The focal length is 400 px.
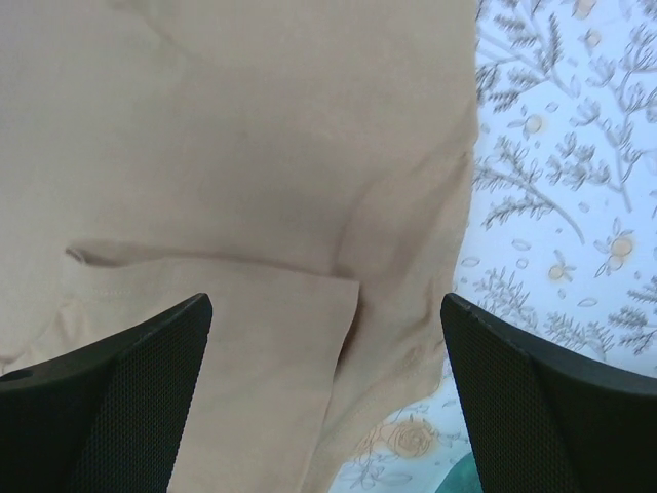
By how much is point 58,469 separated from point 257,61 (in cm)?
20.7

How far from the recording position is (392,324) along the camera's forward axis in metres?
0.25

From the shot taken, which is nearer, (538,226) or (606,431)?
(606,431)

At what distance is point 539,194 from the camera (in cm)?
23.6

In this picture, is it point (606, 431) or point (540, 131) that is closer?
point (606, 431)

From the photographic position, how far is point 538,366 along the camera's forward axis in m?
0.08

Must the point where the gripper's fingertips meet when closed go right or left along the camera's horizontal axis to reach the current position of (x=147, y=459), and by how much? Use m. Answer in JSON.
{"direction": "left", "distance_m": 0.043}

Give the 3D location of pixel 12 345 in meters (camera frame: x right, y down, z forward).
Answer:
(-0.193, 0.058, 0.243)

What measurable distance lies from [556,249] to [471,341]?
0.16 meters

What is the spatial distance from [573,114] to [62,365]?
0.866 feet

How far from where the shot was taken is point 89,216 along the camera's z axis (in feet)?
0.76

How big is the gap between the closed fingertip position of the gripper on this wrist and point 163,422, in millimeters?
66

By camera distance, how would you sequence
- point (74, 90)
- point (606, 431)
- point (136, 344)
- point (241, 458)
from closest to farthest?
point (606, 431) → point (136, 344) → point (74, 90) → point (241, 458)

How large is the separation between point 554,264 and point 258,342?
0.614ft

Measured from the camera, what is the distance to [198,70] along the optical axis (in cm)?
21.9

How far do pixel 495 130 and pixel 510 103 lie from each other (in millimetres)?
17

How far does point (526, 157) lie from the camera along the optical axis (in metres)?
0.23

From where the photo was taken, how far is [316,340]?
247mm

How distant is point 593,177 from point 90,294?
0.31 meters

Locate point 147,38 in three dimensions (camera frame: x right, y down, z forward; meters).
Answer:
(-0.098, -0.115, 0.216)

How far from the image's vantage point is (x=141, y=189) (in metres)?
0.23

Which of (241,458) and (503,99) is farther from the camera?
(241,458)

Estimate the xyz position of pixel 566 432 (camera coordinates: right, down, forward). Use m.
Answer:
(0.042, 0.032, 0.070)

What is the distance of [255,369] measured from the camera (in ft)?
0.82

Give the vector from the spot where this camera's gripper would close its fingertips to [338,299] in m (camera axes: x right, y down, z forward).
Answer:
(0.007, 0.010, 0.094)

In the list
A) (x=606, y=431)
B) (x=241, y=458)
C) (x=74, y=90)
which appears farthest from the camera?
(x=241, y=458)

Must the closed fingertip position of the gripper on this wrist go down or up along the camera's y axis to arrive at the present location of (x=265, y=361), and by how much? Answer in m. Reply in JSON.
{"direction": "down", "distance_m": 0.049}
